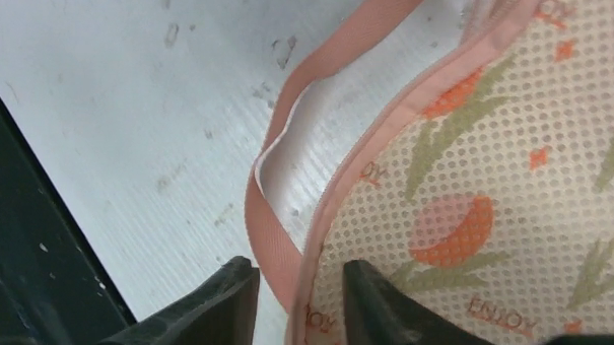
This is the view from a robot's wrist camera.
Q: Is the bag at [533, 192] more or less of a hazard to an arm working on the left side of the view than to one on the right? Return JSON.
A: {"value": "less"}
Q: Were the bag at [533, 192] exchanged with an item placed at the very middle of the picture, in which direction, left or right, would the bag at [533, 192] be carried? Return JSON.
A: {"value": "left"}
